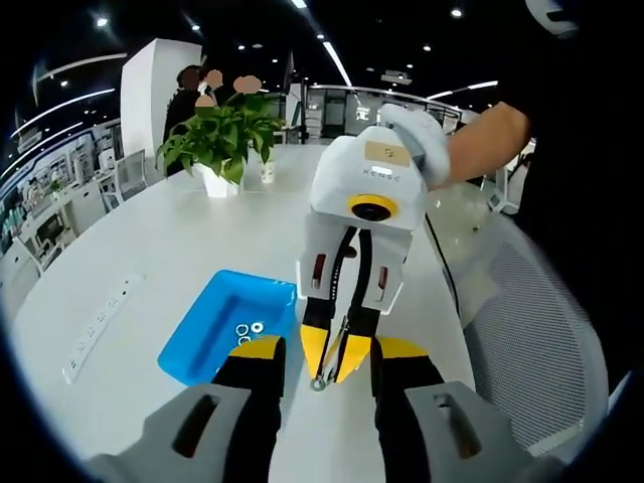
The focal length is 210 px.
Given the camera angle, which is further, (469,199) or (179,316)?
(469,199)

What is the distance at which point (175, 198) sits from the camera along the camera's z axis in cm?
63.0

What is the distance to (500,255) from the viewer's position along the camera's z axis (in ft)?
0.864

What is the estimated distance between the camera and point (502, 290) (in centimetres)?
23.8

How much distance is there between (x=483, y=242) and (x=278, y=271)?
0.374 m

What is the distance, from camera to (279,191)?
67.5cm

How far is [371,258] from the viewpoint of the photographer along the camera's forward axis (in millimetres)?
158

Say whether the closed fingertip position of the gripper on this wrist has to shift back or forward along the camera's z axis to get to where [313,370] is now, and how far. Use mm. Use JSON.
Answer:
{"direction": "forward", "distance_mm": 28}

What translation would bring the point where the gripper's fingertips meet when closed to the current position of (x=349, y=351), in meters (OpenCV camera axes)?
(0.014, 0.023, 0.028)

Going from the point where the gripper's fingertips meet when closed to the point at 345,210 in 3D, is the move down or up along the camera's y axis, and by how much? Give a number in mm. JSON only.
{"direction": "up", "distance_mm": 77}

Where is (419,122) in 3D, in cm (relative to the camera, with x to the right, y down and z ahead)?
(5.6, -7.1, 10.3)

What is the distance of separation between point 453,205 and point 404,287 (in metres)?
3.115

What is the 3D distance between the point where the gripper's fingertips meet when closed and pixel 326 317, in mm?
34

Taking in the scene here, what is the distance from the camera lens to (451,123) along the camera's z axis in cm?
449.0

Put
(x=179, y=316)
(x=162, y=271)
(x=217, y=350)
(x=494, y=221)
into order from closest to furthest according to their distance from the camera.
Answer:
(x=217, y=350), (x=179, y=316), (x=494, y=221), (x=162, y=271)

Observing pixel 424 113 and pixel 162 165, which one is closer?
pixel 424 113

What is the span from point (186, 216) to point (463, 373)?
0.708 m

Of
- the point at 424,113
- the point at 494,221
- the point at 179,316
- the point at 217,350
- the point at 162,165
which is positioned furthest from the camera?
the point at 162,165

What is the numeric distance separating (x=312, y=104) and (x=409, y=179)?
6.390 meters

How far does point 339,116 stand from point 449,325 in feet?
20.337

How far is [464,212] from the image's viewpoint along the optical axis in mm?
2611

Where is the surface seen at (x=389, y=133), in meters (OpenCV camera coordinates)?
(0.037, -0.063, 0.108)

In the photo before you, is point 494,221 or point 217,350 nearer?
point 217,350

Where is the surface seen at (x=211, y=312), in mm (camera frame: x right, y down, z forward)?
(-155, 96, 249)

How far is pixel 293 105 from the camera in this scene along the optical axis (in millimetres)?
1630

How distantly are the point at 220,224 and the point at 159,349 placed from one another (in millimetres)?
344

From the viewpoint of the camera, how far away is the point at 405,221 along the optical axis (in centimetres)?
12.5
